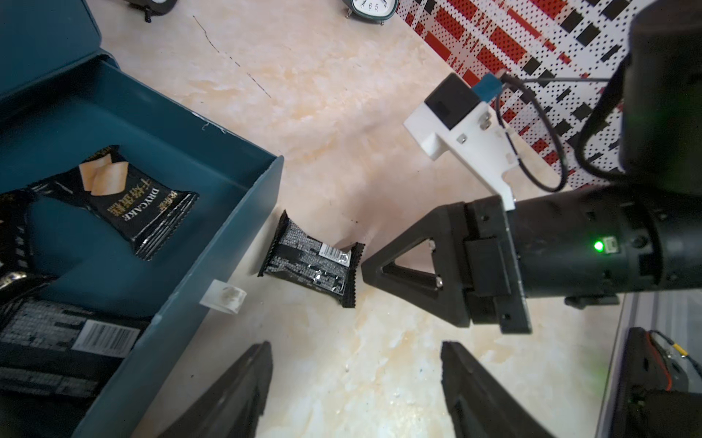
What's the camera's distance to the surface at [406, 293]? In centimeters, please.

about 17.0 cm

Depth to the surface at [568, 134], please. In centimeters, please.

about 43.3 cm

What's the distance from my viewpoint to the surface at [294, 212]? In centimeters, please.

about 23.3 cm

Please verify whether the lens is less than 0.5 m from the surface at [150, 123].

yes

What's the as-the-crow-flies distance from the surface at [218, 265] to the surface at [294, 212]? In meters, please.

about 0.089 m

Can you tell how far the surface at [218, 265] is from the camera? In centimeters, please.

about 15.5 cm

